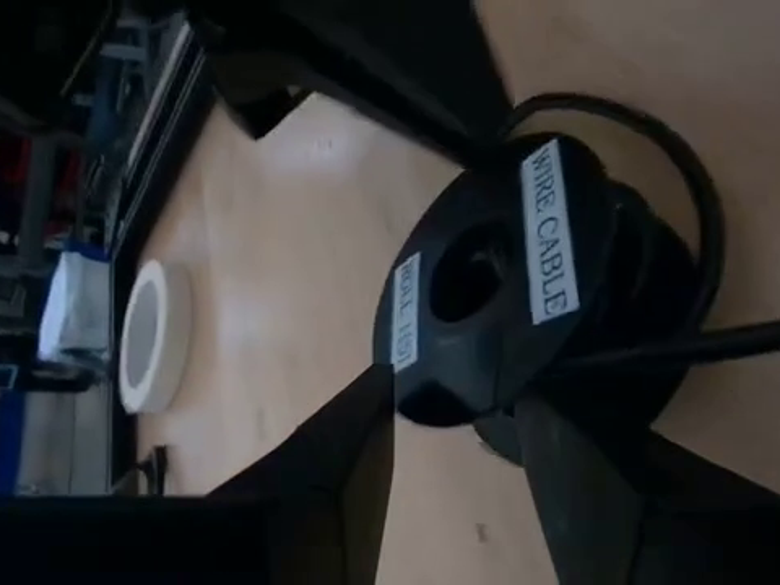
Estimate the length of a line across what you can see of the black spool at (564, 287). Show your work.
True span: about 5.9 cm
Edges: (438, 424), (644, 201)
Apparent span = sqrt((644 - 438)^2 + (424 - 201)^2) = 304 px
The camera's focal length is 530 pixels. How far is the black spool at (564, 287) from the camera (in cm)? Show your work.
Distance = focal length * true span / apparent span = 530 * 5.9 / 304 = 10.3 cm
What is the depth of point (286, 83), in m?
0.148
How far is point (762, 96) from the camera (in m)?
0.112
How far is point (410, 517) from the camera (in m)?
0.175
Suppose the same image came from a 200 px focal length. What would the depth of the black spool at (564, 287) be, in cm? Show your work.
Distance = focal length * true span / apparent span = 200 * 5.9 / 304 = 3.9 cm
